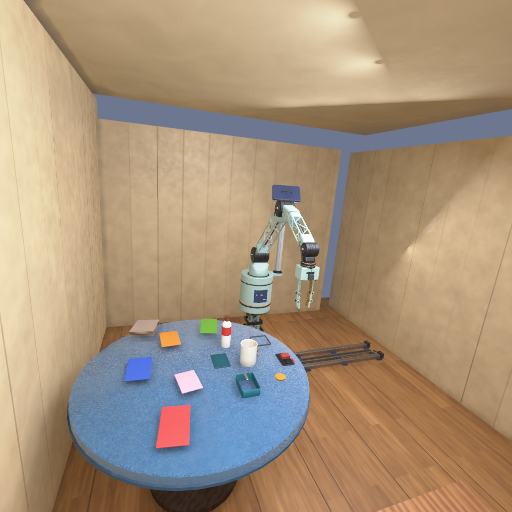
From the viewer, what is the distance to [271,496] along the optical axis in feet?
5.765

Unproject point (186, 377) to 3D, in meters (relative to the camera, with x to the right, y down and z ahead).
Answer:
(-0.376, 0.657, 1.595)

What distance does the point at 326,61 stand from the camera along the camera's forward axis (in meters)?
1.805

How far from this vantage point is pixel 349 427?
231.1cm

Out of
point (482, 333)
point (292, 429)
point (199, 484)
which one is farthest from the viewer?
point (482, 333)

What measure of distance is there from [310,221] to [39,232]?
3.168 meters

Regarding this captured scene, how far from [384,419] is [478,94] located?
8.549 ft

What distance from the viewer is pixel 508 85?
195.6 cm

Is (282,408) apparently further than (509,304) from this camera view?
No

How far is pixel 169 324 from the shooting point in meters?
2.200

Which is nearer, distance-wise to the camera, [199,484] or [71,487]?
[199,484]

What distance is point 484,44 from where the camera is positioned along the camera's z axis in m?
1.463

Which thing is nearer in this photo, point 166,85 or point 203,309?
point 166,85

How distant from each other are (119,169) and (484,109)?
3.467 m

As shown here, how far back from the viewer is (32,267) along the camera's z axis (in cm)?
136.4

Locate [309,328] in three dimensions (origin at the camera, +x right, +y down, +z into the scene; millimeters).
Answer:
(701, 950, 3868)

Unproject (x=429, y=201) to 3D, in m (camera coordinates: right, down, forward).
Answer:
(1.740, -0.547, 2.958)

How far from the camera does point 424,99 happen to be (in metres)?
2.377

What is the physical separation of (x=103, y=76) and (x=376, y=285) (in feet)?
11.617

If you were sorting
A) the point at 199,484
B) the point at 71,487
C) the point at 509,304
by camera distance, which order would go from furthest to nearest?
1. the point at 509,304
2. the point at 71,487
3. the point at 199,484

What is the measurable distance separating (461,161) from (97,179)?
11.446 ft

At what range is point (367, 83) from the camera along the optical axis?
212.1 centimetres

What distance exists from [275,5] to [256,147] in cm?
227.0
